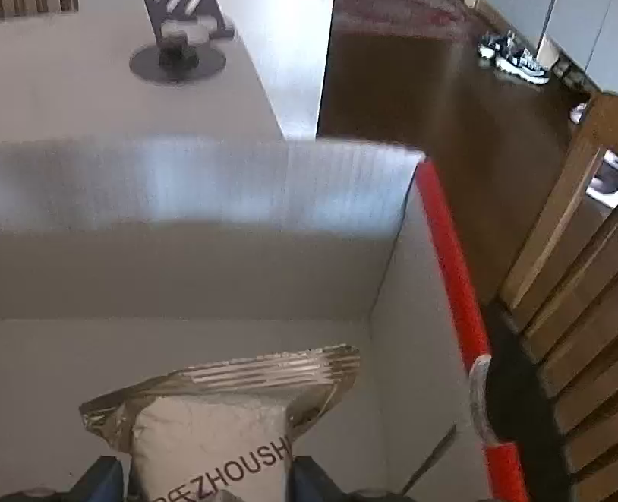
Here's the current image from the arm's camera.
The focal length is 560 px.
From this vantage point, how far off is the surface at (56, 71)? Tell me briefly. It's 0.45 m away.
From this vantage point, how far off is the surface at (455, 68)? Tell me briefly. It's 2.22 m away.
From this vantage point, how far off is the surface at (352, 242)? Tell me briefly. It's 0.25 m away.
From this vantage point, how far off is the surface at (485, 201)? Tell me briefly. It's 1.64 m away.
From this vantage point, how far off is the surface at (290, 36)? Tell me briefly. It's 1.31 m away.
From this vantage point, how far off is the surface at (137, 144)? Tell me briefly. It's 0.21 m away.
Distance between the surface at (518, 143) and the surface at (290, 36) please
Tell me briefly. approx 0.99 m
